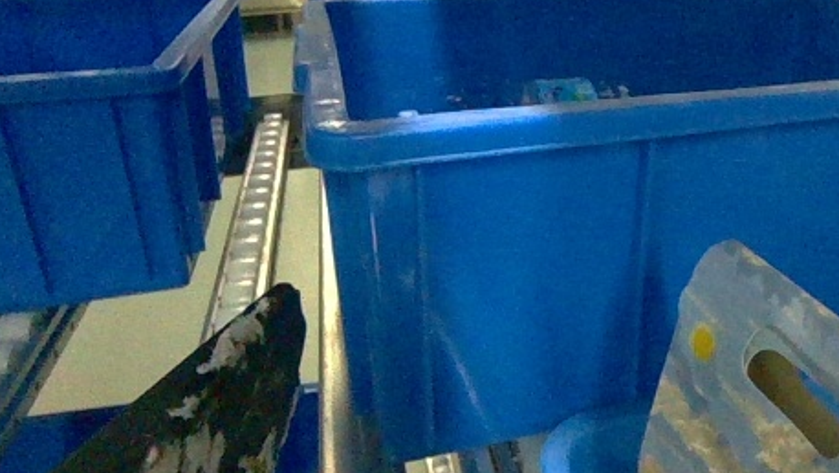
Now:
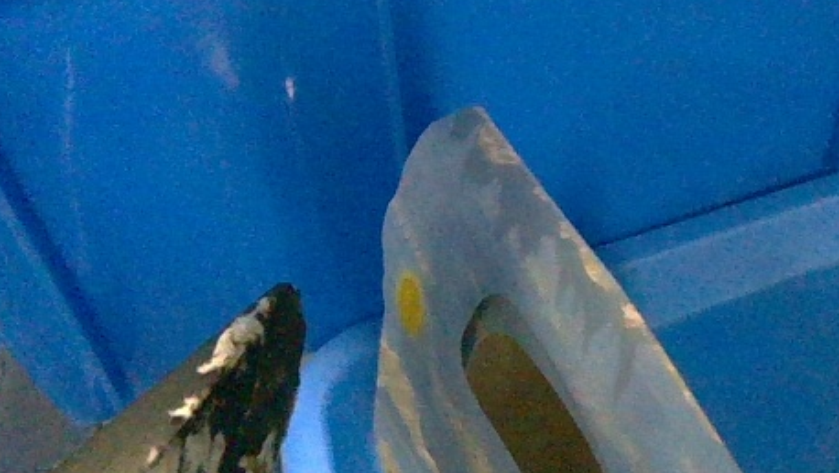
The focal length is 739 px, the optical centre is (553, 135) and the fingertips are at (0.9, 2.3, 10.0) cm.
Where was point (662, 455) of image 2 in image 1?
out of view
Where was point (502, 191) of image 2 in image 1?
[764, 278]
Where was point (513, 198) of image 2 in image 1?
[771, 281]
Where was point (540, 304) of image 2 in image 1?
[794, 327]
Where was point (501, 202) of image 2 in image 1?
[764, 283]
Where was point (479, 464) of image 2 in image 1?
[757, 418]
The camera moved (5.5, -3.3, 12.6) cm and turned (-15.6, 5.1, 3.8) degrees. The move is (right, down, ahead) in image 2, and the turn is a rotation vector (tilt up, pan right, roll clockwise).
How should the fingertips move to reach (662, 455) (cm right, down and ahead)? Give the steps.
Same point in image 1: out of view, so can't triangulate
Depth by eye ≈ 8.4 cm
Right of the camera = (x - centre x) · depth / focal length = (662 - 553) · 8.4 / 739 = 1.2 cm
Down from the camera = (y - centre y) · depth / focal length = (455 - 135) · 8.4 / 739 = 3.6 cm
Offset = (right, down, depth) - fingertips = (1.2, 3.6, 8.4) - (0.9, 2.3, 10.0) = (0.3, 1.3, -1.6) cm
Is that point where the fingertips would close? yes
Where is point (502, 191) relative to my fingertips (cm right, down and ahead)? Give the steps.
Same point in image 1: (764, 278)
Lens distortion: small
Without the rotation = (764, 278) rotated by (15.6, -5.1, -3.8) degrees = (694, 62)
Shift in x = 694 - 502 = 192 px
Pixels from centre = 694 - 553 = 141 px
Depth = (focal length · move right - pixels from centre · move ahead) / shift = (739 · 5.5 - 141 · 12.6) / 192 = (4064.5 - 1776.6) / 192 = 2287.9 / 192 = 11.9 cm
Right of the camera = (x - centre x) · depth / focal length = (502 - 553) · 11.9 / 739 = -0.8 cm
Down from the camera = (y - centre y) · depth / focal length = (191 - 135) · 11.9 / 739 = 0.9 cm
Offset = (right, down, depth) - fingertips = (-0.8, 0.9, 11.9) - (0.9, 2.3, 10.0) = (-1.7, -1.4, 1.9) cm
Is that point where the fingertips would close? no
